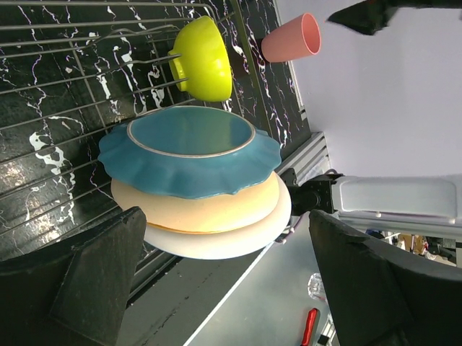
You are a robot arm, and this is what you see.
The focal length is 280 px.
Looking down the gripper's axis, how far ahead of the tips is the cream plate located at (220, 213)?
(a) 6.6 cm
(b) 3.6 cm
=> (a)
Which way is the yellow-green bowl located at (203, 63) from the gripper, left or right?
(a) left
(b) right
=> (a)
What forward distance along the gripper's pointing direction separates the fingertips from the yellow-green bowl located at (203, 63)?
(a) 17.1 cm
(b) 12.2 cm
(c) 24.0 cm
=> (c)
